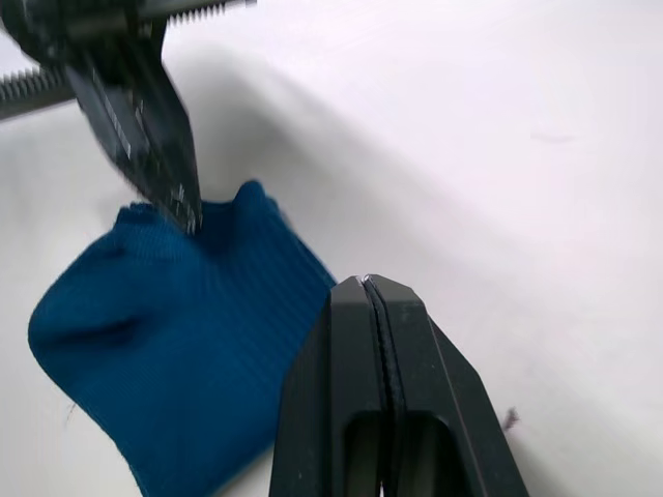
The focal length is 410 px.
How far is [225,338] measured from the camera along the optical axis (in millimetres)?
132

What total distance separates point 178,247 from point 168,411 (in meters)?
0.059

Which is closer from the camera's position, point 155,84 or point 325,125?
point 155,84

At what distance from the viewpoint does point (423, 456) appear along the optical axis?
0.059 metres

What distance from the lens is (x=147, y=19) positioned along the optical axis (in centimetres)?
14.5

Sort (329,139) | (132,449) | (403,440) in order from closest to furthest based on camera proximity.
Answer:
(403,440), (132,449), (329,139)

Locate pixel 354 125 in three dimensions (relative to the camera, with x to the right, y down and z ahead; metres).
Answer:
(0.012, -0.065, 0.217)

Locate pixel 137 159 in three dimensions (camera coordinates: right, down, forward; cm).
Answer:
(-6.3, -2.8, 12.9)

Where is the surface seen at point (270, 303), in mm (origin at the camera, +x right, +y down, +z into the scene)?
(-21, 19, 136)

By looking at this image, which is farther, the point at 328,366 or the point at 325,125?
the point at 325,125

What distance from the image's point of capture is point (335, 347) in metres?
0.066

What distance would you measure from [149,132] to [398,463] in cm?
12.2

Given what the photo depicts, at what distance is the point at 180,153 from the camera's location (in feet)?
0.441

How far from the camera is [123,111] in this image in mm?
131

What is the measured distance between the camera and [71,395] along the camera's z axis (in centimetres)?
12.7

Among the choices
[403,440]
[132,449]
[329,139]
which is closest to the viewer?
[403,440]

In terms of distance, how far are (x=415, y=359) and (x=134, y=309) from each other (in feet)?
0.359

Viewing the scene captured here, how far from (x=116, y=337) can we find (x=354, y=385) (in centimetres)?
10.8

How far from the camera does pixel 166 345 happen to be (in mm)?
132

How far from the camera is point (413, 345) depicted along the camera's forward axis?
6.7 centimetres

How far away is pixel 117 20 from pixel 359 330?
0.454 feet

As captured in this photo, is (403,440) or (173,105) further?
(173,105)

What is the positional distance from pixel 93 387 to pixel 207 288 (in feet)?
0.152
